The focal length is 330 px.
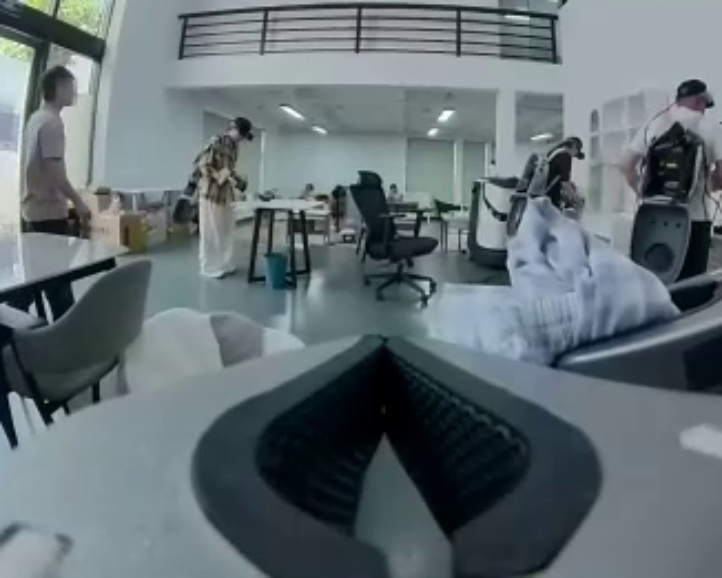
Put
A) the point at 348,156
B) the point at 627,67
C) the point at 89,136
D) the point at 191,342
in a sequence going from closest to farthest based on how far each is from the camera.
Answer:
the point at 191,342
the point at 627,67
the point at 89,136
the point at 348,156

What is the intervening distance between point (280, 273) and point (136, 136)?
3.254m

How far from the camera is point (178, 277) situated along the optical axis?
9.750ft

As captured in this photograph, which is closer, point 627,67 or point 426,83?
point 627,67

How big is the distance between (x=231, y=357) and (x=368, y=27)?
457.4 centimetres

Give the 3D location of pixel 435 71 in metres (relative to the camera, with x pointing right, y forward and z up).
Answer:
(0.993, 3.679, 2.807)

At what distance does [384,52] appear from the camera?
12.008ft

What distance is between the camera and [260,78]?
394.0 cm

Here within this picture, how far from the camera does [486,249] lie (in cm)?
364.1

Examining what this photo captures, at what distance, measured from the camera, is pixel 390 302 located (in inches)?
108.50

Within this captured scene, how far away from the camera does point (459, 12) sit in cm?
343.3

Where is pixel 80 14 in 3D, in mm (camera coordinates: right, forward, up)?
(-3634, 2496, 3033)

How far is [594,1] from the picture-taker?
2265 millimetres

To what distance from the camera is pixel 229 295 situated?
2.707 m

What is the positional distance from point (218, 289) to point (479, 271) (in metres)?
2.603

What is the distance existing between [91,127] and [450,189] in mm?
7032

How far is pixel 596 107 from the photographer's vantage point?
257.7cm

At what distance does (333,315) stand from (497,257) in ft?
6.791

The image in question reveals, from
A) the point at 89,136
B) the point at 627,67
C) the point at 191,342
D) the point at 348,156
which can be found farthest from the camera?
the point at 348,156

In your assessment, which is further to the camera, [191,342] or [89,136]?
[89,136]

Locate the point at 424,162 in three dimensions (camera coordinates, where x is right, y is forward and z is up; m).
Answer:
(1.489, 7.300, 2.893)

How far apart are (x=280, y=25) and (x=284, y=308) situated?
4174mm

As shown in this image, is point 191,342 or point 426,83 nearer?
point 191,342
